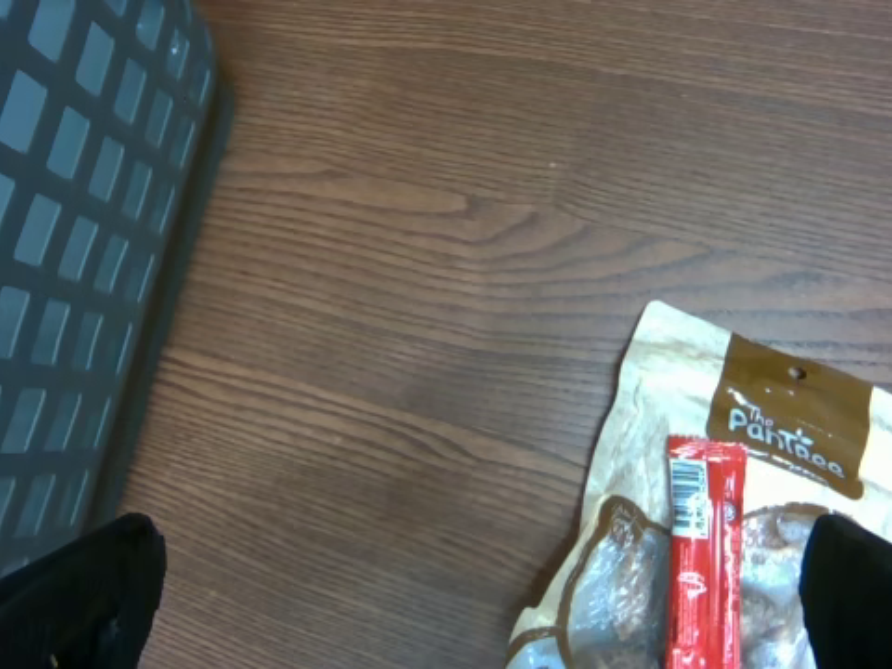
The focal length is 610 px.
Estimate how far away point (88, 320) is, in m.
0.266
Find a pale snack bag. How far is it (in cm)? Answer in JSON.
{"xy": [853, 454], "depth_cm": 26.8}
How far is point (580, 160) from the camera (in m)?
0.332
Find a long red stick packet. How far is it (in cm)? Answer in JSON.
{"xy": [705, 461], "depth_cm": 26.4}
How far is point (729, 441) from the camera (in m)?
0.267
